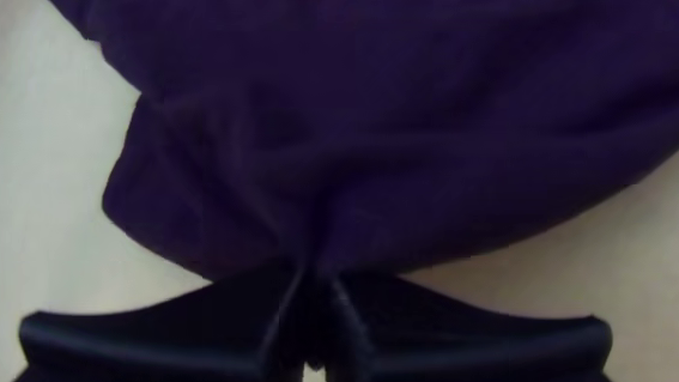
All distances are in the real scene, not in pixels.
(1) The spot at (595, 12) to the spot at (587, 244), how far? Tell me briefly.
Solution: Roughly 89mm.
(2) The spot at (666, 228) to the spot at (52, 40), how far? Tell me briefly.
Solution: Roughly 392mm.
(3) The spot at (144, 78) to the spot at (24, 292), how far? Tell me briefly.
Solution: Roughly 171mm.
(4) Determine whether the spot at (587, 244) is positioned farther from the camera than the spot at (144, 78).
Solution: no
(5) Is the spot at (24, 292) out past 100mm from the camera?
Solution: yes
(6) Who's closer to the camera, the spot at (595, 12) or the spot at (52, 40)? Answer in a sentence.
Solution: The spot at (595, 12) is closest.
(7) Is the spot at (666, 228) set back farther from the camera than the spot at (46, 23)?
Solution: no
